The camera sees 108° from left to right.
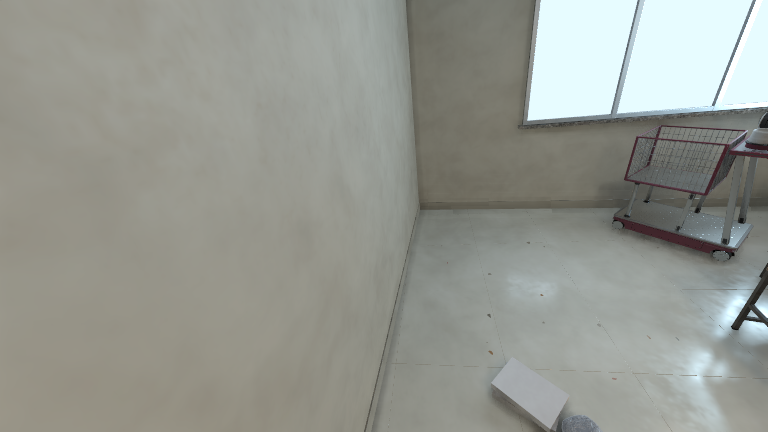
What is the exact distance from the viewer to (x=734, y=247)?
6.931 feet

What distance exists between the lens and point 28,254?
0.287 metres

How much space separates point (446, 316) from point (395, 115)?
5.092ft

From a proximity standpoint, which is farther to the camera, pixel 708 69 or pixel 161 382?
pixel 708 69

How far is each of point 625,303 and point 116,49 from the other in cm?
271.8

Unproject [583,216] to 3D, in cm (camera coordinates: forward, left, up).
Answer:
(302.4, -216.2, -0.5)

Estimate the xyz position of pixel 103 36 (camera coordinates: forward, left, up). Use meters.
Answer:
(0.349, 0.351, 0.225)

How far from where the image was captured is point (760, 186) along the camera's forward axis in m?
2.735

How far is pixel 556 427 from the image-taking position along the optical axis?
52.18 inches

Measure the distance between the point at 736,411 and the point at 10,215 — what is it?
2.489 metres

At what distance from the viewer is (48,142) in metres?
0.301

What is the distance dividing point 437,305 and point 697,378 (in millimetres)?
1426

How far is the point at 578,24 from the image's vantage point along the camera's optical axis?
2.453 meters

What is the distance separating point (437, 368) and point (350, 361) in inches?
29.94

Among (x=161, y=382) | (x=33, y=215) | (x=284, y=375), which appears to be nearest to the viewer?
(x=33, y=215)

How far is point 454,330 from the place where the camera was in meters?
1.922

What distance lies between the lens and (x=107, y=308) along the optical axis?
0.352 meters

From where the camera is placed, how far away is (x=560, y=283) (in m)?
2.195

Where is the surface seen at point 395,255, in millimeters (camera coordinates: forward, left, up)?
(2114, -87, -299)

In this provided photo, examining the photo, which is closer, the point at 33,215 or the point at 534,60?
the point at 33,215

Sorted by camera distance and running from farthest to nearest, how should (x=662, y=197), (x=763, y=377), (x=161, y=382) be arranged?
(x=662, y=197)
(x=763, y=377)
(x=161, y=382)

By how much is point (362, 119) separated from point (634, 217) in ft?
9.219

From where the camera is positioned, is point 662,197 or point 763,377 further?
point 662,197
